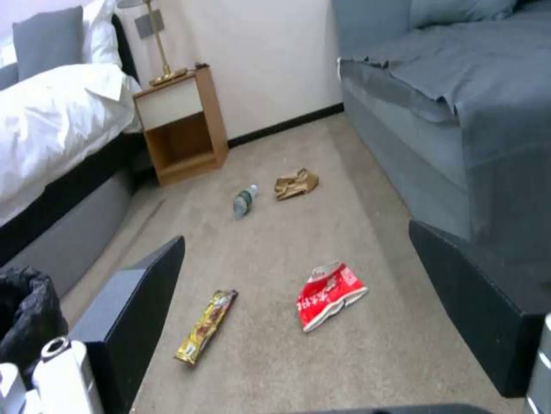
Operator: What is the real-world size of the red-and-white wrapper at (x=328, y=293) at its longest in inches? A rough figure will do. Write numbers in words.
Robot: Six inches
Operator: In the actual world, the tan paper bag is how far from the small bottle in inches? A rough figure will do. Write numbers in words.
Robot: Eight inches
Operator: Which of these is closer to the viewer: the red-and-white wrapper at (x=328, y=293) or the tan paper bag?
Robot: The red-and-white wrapper
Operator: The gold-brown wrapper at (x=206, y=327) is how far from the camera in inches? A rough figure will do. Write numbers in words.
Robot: Twenty-seven inches
